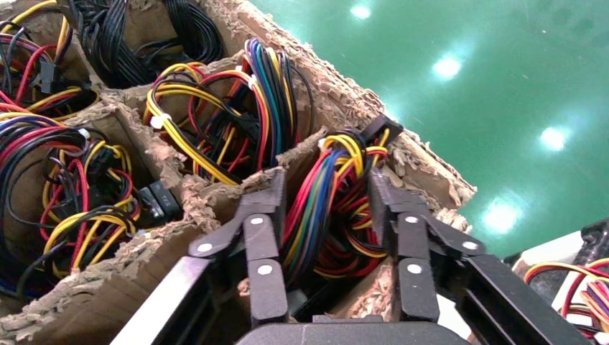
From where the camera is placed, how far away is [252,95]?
217mm

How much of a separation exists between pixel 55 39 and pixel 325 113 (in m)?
0.170

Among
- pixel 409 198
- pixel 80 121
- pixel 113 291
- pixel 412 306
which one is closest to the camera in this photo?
pixel 412 306

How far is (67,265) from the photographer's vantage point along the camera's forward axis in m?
0.147

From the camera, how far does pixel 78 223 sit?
0.461 feet

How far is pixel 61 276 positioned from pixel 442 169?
0.195 m

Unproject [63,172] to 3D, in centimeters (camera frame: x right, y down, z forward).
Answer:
(-11.8, -0.2, 15.1)

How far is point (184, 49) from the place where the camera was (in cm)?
23.4

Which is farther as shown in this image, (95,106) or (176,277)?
(95,106)

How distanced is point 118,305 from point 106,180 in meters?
0.070

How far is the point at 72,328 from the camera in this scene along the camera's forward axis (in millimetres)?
136

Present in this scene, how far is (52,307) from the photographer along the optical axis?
0.413ft

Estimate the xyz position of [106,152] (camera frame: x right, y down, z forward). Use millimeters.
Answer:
(-110, -13, 170)

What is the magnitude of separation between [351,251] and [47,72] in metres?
0.199

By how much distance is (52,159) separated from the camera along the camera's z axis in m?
0.155

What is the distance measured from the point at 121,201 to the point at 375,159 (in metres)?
0.138

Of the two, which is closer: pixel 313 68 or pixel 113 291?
pixel 113 291

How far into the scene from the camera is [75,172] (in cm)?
15.4

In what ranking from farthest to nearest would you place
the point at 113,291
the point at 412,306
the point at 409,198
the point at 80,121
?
the point at 80,121 > the point at 113,291 > the point at 409,198 > the point at 412,306

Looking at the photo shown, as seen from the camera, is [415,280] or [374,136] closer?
[415,280]

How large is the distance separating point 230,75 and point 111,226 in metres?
0.112

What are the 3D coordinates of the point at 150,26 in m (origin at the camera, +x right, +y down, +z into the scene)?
(-0.110, -0.106, 0.219)

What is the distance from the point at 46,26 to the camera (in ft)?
0.612
